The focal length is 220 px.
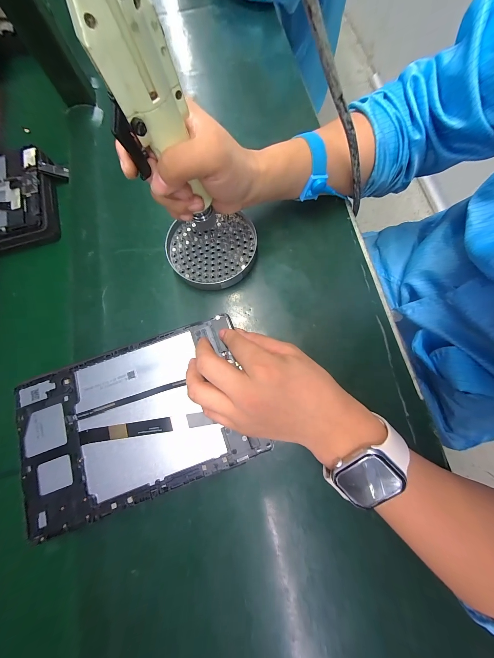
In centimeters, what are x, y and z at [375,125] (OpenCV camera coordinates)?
(14.0, -22.2, 24.2)

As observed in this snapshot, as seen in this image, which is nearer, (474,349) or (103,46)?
(103,46)

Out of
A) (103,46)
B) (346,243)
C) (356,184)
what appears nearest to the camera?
(103,46)

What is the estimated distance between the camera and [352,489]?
0.171 meters

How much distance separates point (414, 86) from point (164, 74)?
0.264 metres

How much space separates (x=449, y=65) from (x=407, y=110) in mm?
39

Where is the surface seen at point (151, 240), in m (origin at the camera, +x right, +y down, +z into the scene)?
(-0.134, -0.123, 0.311)

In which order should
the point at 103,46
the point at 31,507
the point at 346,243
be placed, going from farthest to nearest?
1. the point at 346,243
2. the point at 31,507
3. the point at 103,46

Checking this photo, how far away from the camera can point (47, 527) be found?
0.205 metres

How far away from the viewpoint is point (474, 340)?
0.268 m

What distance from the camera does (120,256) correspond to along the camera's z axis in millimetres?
299

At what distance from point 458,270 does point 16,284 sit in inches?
23.09

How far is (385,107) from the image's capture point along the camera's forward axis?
0.807 feet

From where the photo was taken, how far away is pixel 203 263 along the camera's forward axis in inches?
11.28

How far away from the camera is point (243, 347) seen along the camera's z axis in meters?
0.192

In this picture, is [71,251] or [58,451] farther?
[71,251]

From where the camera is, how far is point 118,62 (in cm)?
12.5

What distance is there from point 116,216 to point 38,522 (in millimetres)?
361

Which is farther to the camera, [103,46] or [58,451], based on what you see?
[58,451]

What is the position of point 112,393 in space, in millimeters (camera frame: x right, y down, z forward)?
(-141, 68, 233)

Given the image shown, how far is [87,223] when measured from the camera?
31.7 cm

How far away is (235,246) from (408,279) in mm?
258

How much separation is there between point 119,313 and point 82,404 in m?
0.111
